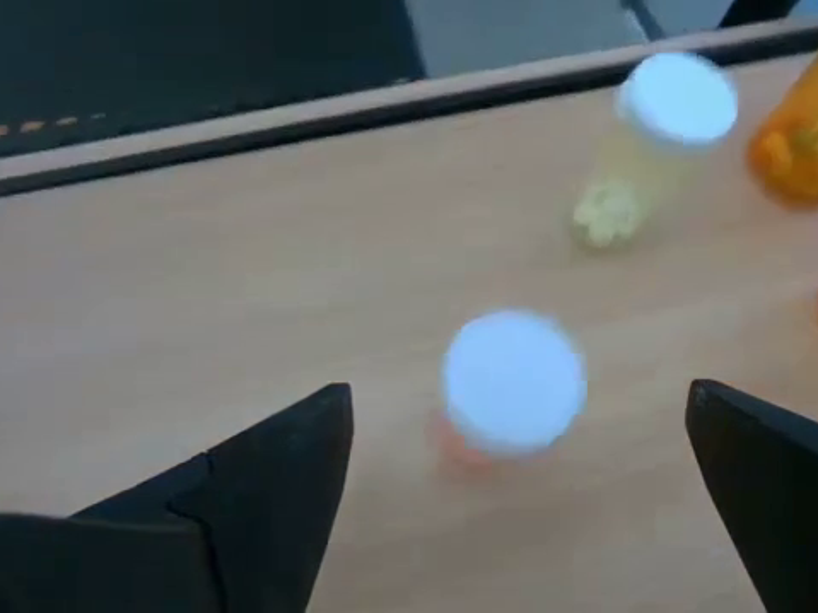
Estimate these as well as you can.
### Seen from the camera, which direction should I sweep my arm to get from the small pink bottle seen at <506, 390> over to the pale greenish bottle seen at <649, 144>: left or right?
right

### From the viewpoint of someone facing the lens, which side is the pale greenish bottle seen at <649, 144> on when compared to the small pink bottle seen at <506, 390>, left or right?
left

